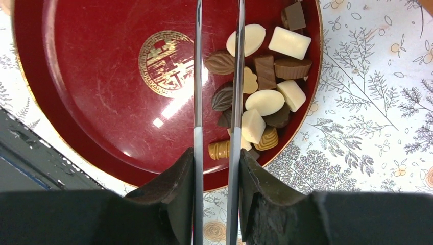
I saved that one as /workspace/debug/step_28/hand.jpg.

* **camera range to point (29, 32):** 223 mm
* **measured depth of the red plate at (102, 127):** 270 mm
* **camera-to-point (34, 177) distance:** 303 mm
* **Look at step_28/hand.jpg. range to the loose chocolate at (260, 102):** 232 mm
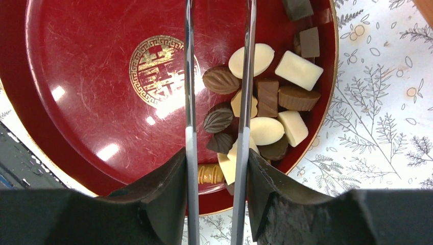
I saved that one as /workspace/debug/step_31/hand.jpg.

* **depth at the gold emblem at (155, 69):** 212 mm
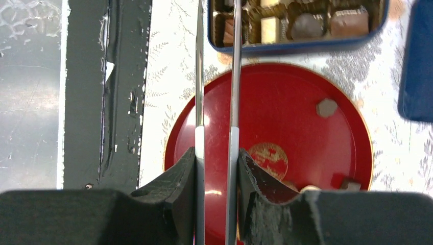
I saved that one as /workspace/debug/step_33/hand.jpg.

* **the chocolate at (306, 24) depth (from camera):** 253 mm
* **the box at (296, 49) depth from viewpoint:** 268 mm
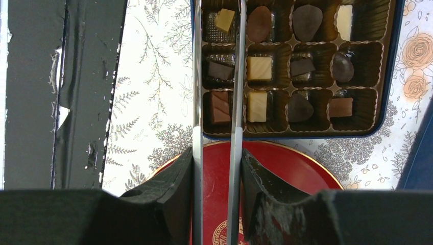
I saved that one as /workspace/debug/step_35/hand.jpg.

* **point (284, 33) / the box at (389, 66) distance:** 102 mm
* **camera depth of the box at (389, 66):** 204 mm
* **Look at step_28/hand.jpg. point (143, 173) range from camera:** 286 mm
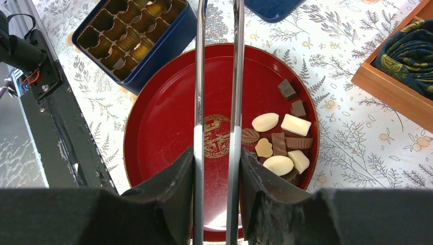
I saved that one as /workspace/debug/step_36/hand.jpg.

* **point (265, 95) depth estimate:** 344 mm
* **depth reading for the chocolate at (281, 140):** 307 mm
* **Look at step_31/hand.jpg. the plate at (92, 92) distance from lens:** 226 mm
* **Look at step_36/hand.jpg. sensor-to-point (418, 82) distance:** 245 mm
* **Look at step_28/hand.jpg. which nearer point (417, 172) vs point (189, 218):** point (189, 218)
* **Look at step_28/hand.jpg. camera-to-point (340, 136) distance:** 261 mm
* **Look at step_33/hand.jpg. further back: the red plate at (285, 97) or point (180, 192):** the red plate at (285, 97)
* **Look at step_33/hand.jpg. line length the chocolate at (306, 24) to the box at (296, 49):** 28 mm
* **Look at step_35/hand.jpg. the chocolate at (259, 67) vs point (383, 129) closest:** the chocolate at (259, 67)
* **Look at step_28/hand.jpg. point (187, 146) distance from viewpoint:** 272 mm
